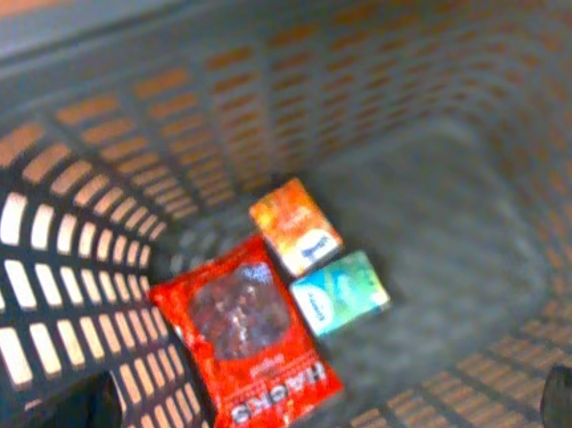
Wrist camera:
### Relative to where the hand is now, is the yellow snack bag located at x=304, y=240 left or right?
left

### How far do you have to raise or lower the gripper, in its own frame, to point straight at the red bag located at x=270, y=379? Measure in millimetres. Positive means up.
-200

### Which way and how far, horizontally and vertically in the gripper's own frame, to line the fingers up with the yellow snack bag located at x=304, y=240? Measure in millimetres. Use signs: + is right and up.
(-26, -101)

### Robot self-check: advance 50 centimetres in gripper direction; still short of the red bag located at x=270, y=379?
nope

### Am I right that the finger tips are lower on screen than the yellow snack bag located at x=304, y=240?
yep

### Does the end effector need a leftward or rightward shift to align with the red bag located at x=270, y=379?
left

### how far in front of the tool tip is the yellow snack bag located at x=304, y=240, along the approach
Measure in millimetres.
280

